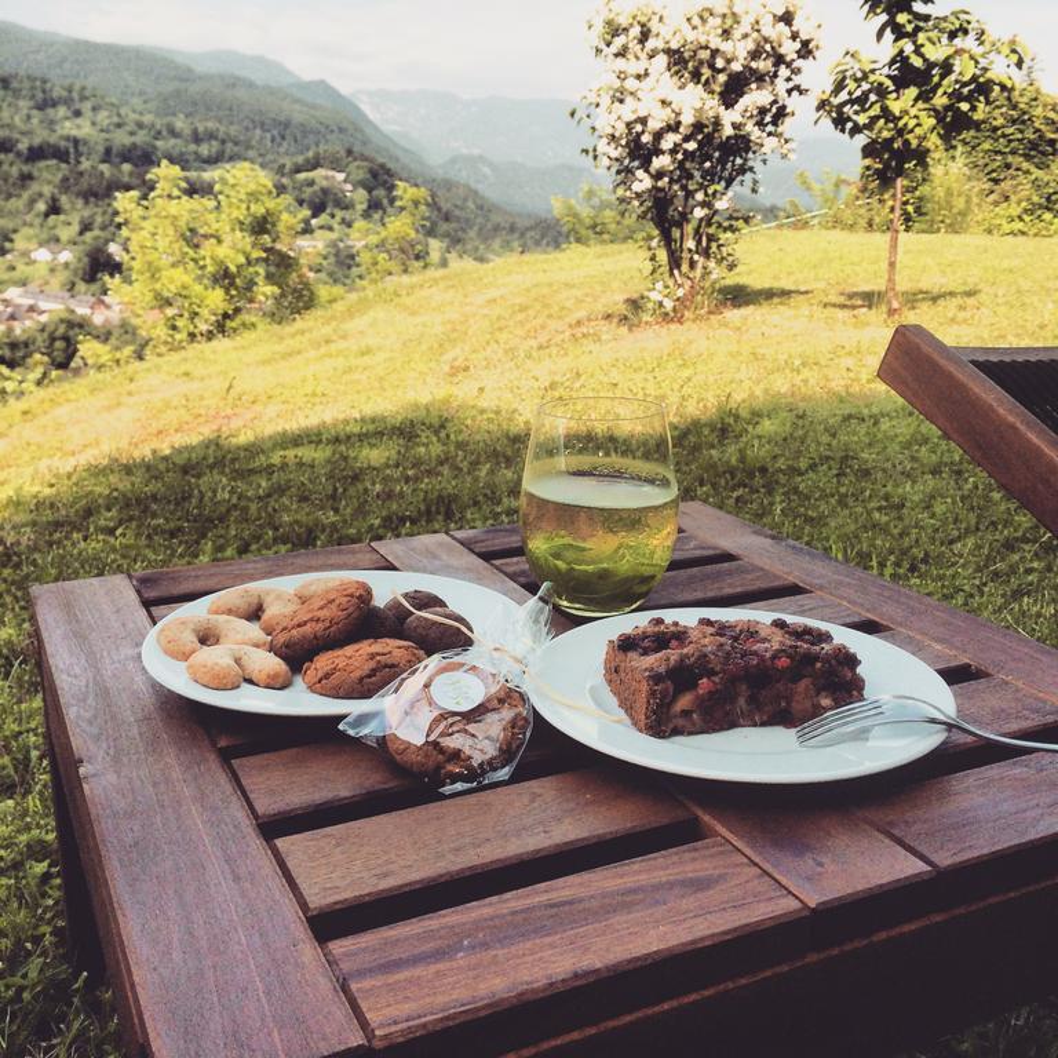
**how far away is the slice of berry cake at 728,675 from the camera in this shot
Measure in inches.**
30.5

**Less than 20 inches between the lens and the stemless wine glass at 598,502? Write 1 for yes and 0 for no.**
0

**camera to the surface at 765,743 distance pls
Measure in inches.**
30.3

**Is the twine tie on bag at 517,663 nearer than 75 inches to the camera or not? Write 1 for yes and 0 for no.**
1

